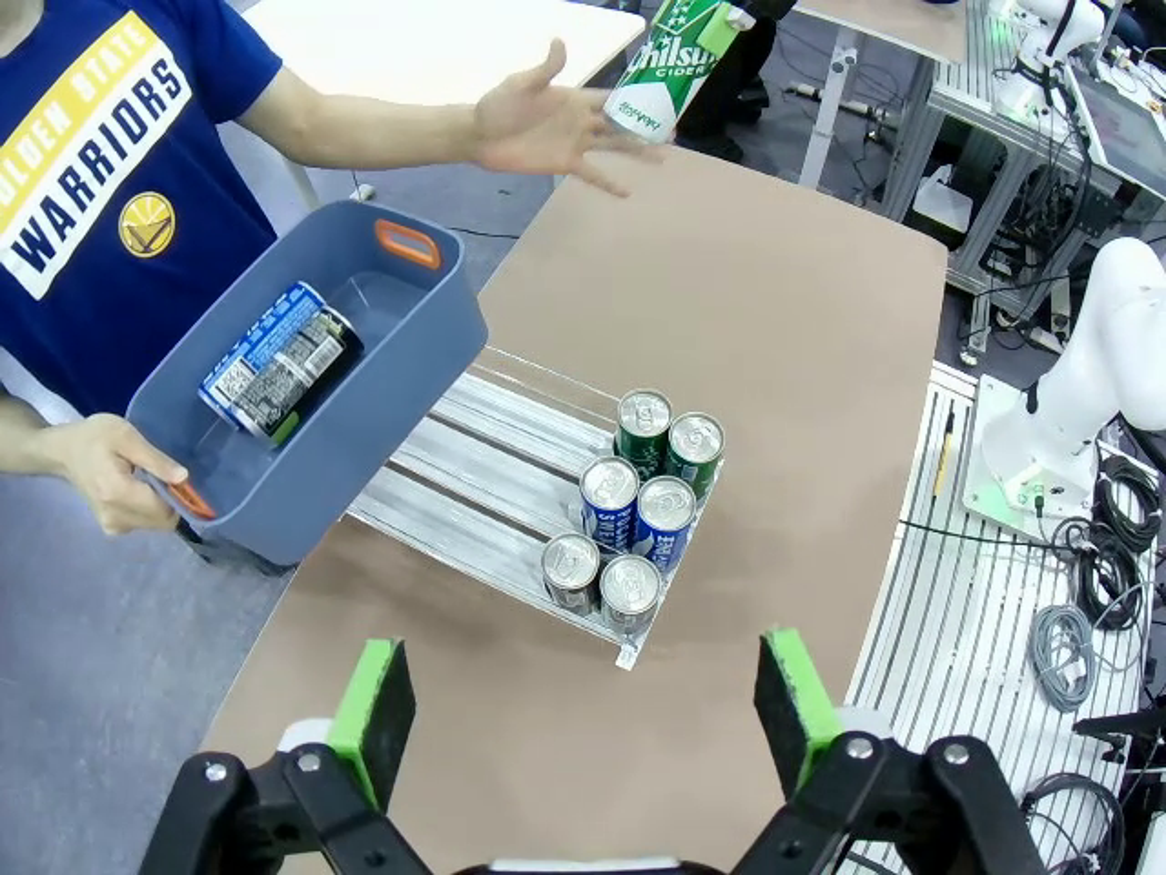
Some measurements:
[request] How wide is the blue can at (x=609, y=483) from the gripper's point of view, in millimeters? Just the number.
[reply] 44
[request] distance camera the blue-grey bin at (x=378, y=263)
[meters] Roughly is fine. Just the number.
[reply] 0.58
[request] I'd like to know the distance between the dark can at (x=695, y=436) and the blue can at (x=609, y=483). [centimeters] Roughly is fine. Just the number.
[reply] 9
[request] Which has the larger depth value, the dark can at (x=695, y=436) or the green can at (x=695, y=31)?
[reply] dark can
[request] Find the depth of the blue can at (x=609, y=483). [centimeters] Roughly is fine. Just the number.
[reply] 57
